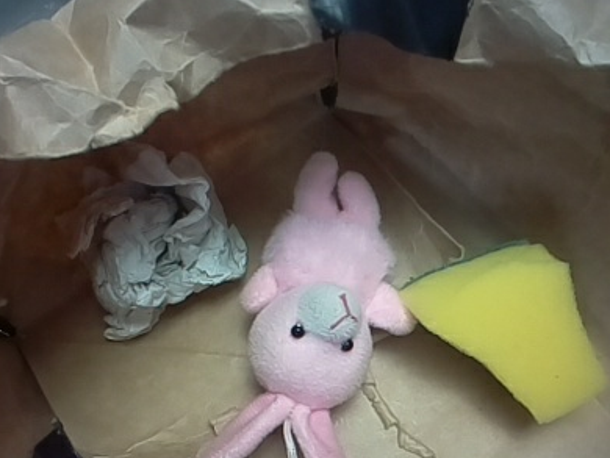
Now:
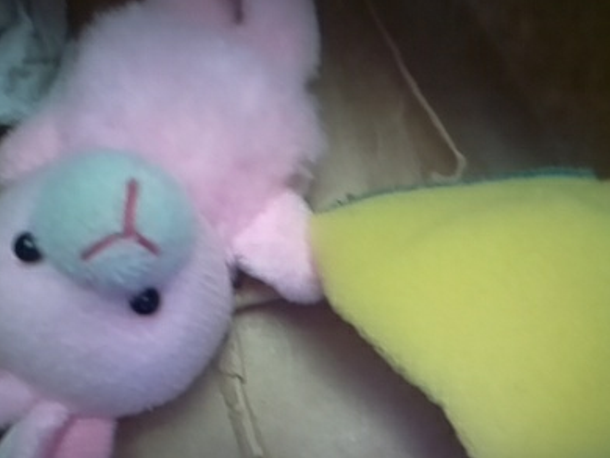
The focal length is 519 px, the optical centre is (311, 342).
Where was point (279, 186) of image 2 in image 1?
[380, 282]
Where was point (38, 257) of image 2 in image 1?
[303, 334]
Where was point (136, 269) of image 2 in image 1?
[351, 329]
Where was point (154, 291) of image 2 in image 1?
[350, 339]
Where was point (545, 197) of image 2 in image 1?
[506, 261]
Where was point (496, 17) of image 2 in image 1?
[458, 165]
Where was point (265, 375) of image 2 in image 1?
[385, 380]
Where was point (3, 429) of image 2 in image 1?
[282, 423]
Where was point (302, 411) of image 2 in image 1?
[410, 395]
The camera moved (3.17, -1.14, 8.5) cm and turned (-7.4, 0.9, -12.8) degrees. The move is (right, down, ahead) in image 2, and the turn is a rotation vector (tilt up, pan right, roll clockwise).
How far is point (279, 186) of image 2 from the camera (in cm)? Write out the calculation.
Same point in image 1: (380, 282)
Lens distortion: small
With the camera's turn undone = (380, 282) rotated by (7.4, -0.9, 12.8) degrees = (393, 230)
Parallax in x = 393 - 279 = 114 px
Pixels from centre = 393 - 311 = 82 px
Depth = (focal length · move right - pixels from centre · move ahead) / parallax = (519 · 3.17 - 82 · 8.5) / 114 = (1645.23 - 697) / 114 = 948.23 / 114 = 8.3 cm
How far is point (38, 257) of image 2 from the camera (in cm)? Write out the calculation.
Same point in image 1: (303, 334)
Lens distortion: too large to triangulate
Depth ≈ 6.2 cm
